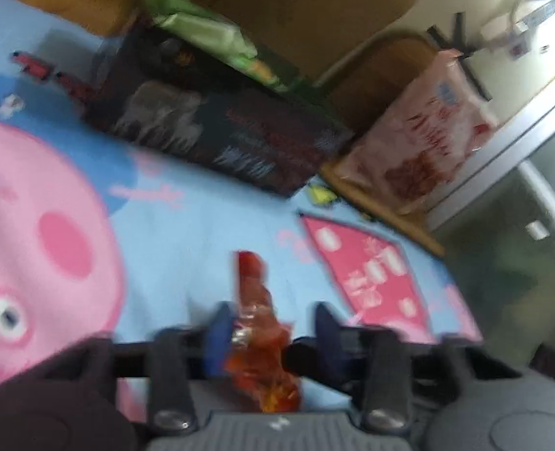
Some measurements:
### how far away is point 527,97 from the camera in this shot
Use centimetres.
57.8 cm

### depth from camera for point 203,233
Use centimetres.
22.2 cm

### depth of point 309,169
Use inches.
12.2 in

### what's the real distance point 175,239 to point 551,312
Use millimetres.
643 mm

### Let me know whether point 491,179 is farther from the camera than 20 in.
yep

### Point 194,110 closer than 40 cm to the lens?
yep

